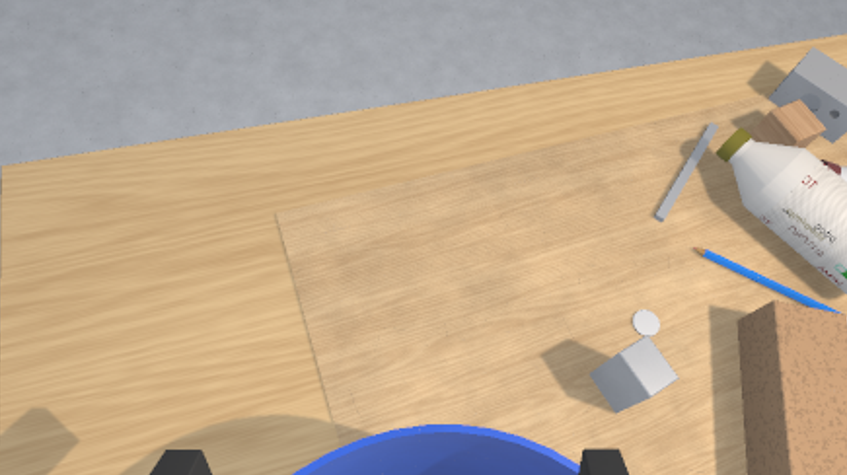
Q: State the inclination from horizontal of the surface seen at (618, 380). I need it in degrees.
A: 90
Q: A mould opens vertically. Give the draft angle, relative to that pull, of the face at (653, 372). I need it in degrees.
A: 90
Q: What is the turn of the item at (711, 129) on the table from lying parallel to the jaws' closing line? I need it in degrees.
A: 56
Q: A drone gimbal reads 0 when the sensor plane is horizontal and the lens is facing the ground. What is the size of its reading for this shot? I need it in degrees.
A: 28
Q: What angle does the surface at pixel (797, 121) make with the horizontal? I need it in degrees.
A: 1
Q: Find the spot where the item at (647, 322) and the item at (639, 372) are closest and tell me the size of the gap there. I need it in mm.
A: 31
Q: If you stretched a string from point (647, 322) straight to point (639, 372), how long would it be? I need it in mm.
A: 92
